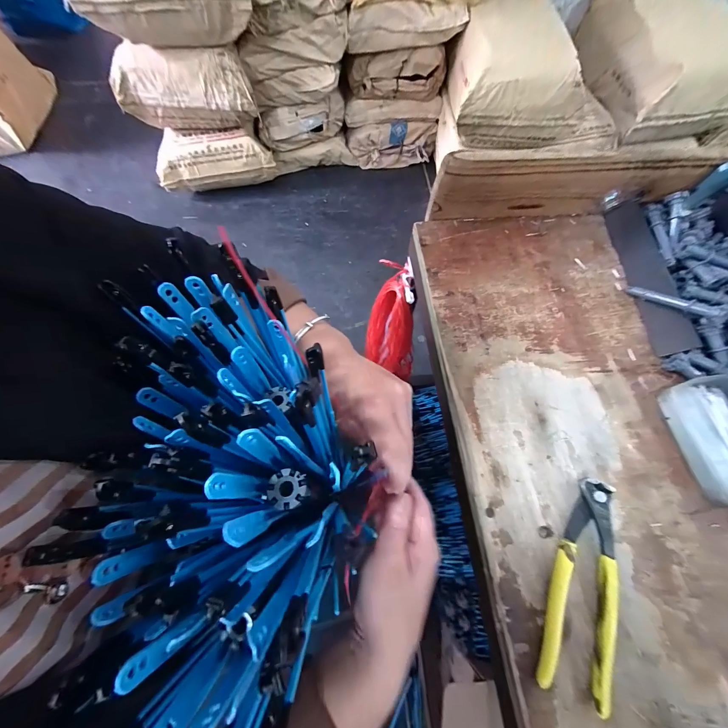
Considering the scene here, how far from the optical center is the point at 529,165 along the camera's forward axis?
0.36 metres

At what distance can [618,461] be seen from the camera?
0.31m

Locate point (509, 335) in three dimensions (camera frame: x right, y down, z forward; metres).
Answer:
(0.171, -0.033, 0.360)

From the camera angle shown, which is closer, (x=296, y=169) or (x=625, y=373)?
(x=625, y=373)

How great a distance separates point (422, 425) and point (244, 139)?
5.185 feet

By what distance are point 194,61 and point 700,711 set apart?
2016 millimetres

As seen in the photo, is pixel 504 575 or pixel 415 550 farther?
pixel 504 575

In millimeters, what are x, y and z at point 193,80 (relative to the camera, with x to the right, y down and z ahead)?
(-710, -1180, 1277)

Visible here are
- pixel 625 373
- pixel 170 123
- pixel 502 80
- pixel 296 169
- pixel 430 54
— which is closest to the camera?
pixel 625 373

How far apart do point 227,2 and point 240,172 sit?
577mm

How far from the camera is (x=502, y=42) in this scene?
123.8cm

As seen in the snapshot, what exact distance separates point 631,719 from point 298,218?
1.78 meters

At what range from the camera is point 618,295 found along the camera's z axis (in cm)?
39.2

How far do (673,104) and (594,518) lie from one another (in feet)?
6.55

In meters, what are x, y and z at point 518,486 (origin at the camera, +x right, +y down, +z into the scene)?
(0.148, 0.117, 0.295)

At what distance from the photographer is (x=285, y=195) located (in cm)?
166.8

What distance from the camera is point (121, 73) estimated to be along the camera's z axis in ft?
4.32

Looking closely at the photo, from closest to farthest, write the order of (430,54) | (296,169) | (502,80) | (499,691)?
(499,691)
(502,80)
(430,54)
(296,169)

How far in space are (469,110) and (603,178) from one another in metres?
1.10

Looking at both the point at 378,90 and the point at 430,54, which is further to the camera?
the point at 378,90

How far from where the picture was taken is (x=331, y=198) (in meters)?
1.66

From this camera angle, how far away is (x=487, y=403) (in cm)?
32.5

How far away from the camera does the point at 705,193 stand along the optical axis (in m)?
0.41
